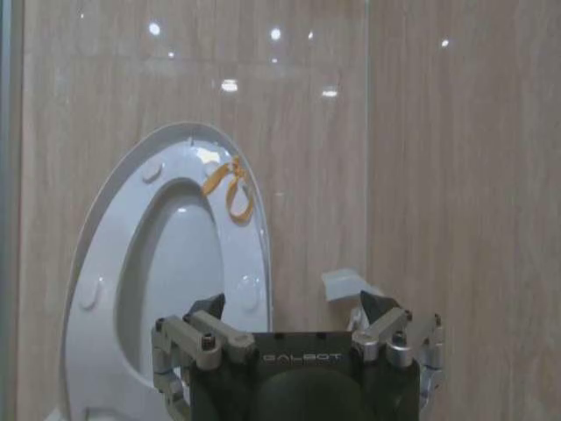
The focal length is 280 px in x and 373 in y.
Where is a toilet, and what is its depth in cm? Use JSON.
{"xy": [164, 245], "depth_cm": 60.6}
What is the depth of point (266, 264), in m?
0.539
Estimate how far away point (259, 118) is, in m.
0.875
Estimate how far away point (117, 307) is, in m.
0.528
